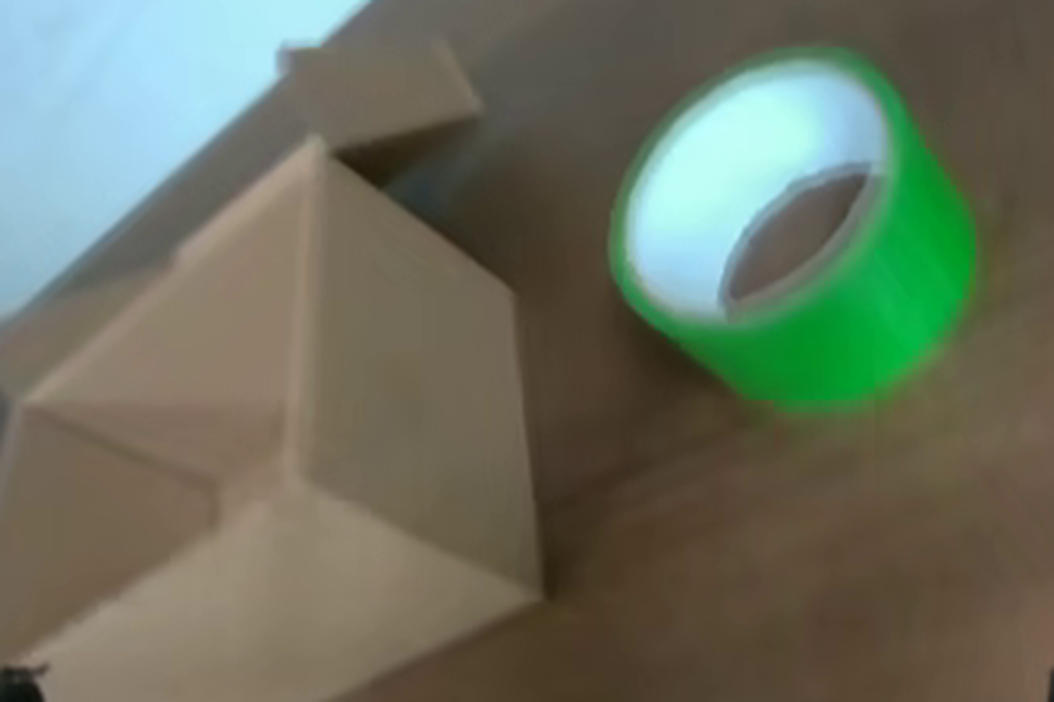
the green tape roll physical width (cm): 7.8
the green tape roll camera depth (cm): 30.5
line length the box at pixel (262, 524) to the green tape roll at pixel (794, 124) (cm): 19.1
